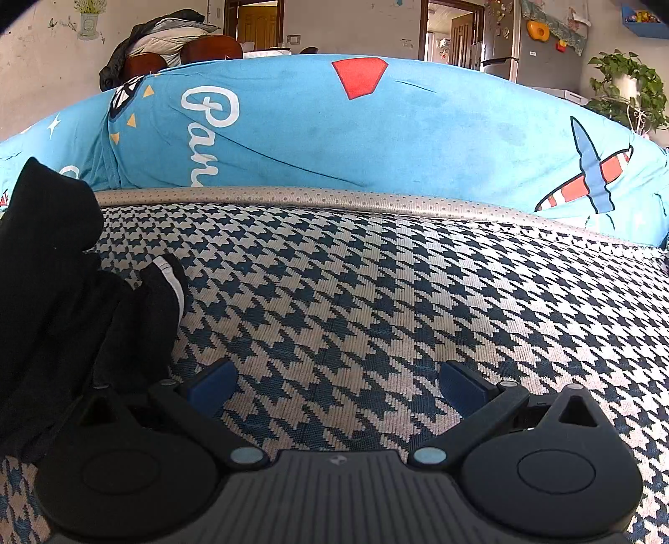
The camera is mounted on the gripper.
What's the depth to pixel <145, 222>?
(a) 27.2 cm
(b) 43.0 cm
a
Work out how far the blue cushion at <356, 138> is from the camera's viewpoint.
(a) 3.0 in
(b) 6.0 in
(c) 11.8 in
c
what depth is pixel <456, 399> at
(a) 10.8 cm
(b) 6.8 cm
a
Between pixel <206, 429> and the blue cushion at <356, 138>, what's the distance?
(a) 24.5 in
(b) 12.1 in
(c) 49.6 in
b
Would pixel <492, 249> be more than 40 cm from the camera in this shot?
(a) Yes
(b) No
b
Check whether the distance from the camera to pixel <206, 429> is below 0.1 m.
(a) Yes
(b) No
a
